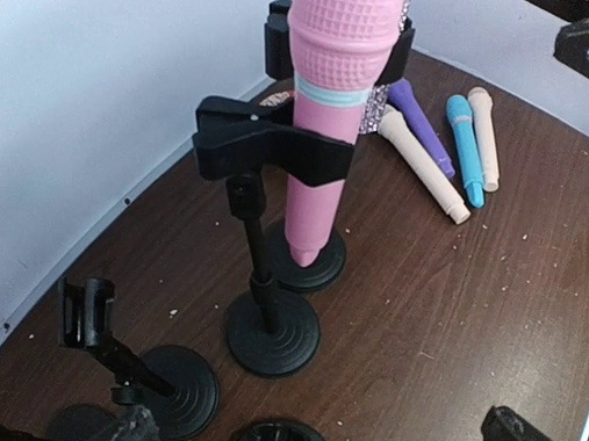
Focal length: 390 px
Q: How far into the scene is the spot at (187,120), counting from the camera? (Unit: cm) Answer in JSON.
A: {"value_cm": 62.9}
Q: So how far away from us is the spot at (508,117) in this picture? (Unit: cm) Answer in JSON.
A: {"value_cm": 67.4}
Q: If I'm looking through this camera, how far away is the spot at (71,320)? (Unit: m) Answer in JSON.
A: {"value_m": 0.219}
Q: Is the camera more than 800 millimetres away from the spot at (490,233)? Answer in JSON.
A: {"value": false}
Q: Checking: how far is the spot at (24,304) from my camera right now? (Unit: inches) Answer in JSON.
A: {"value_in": 18.6}
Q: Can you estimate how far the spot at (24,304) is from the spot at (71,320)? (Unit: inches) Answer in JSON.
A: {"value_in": 14.2}
